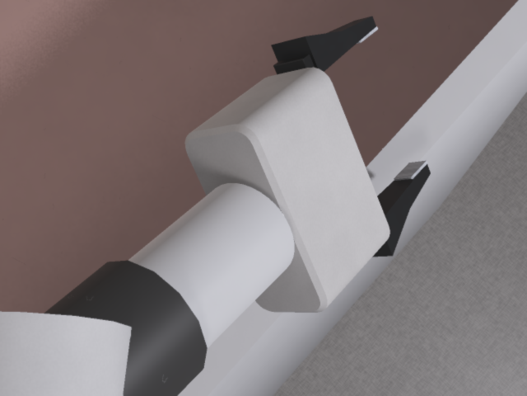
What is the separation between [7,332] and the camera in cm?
28.7

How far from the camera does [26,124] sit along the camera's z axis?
870 mm

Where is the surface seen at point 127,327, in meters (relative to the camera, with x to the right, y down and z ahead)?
(-0.047, 0.044, 0.319)

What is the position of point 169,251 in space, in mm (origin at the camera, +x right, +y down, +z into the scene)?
(-36, 20, 359)

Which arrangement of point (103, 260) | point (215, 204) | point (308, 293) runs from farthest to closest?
point (103, 260), point (308, 293), point (215, 204)

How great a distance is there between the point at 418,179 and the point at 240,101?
0.411 ft

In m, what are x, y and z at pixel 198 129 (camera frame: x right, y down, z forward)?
(-0.028, -0.029, 0.403)

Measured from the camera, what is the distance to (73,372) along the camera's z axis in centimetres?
29.2

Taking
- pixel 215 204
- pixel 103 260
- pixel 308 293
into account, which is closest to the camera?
pixel 215 204

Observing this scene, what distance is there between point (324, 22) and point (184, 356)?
0.607 metres

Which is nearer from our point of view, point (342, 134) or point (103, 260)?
point (342, 134)

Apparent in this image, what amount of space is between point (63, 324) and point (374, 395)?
1.404 metres

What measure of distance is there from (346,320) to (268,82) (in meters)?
1.279

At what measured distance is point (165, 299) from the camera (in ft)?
1.104

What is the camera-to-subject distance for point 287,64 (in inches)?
17.14

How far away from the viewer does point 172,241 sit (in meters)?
0.364

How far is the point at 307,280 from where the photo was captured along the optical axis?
0.406 metres

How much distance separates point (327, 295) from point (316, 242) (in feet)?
0.079

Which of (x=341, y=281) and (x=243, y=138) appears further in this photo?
(x=341, y=281)

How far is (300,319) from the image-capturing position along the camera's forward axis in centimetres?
69.2

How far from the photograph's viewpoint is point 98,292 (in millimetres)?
334

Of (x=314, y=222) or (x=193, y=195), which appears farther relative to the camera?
(x=193, y=195)
